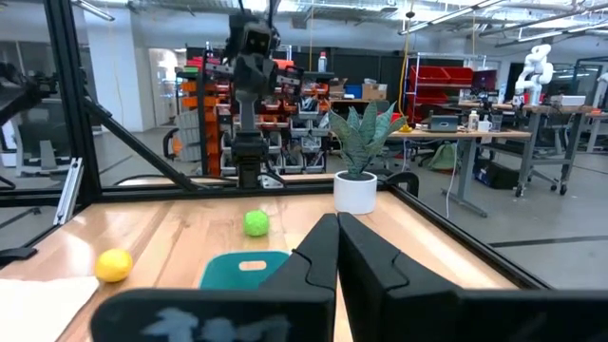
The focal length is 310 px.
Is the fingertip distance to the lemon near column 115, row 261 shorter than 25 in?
yes
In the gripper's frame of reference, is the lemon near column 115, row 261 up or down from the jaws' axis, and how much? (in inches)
down 7.8 in
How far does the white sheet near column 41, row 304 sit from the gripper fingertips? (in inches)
around 16.7 in
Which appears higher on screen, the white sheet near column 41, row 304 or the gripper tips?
the gripper tips
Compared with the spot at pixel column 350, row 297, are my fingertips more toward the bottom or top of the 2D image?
top
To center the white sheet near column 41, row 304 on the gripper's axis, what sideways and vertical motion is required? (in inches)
left 12.5 in, down 8.4 in
